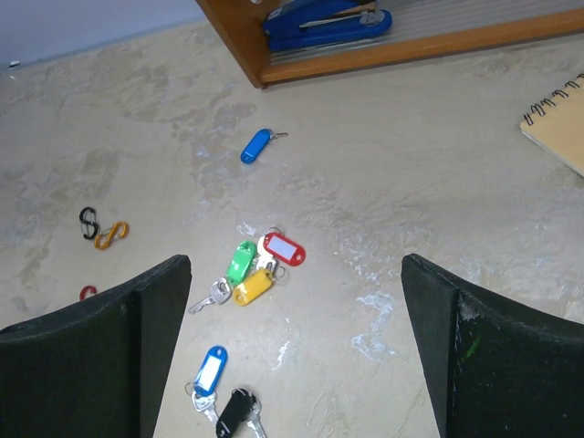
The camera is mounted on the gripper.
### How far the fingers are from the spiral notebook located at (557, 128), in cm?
I'd put it at 29.2cm.

